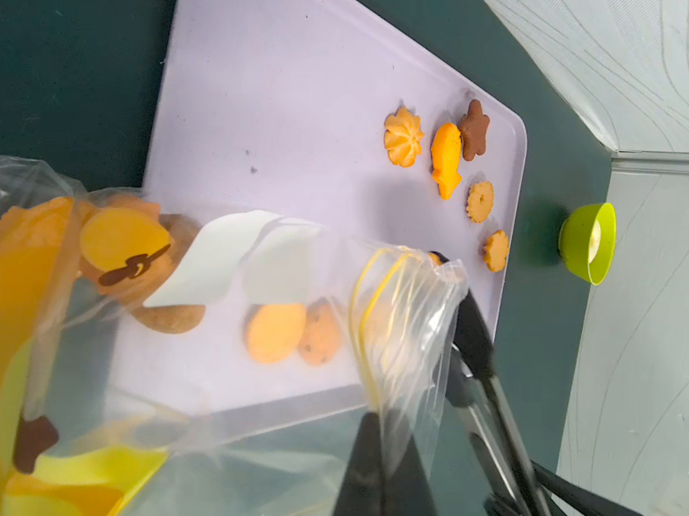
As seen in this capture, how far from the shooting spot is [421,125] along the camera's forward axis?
330mm

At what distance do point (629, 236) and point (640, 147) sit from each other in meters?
0.152

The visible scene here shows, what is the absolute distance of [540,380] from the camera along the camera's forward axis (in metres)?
0.600

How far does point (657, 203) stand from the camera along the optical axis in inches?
26.47

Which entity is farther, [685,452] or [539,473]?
[685,452]

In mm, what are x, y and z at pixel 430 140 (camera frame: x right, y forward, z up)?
(76, 340, 97)

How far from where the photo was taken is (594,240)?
0.556 metres

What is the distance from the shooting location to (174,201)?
218 mm

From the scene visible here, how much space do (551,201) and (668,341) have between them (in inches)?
13.75

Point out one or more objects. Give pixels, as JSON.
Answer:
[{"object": "bag", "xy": [123, 426]}]

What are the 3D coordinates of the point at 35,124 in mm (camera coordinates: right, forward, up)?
(-130, 180, 54)

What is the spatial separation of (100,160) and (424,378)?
17.7 centimetres

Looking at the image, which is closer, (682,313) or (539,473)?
(539,473)

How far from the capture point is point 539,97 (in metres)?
0.464

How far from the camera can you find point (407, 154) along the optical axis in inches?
12.41

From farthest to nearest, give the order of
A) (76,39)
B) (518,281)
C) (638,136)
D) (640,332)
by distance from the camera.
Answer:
(640,332) > (638,136) > (518,281) > (76,39)

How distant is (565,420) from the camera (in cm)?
69.8

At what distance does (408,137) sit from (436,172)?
0.049m
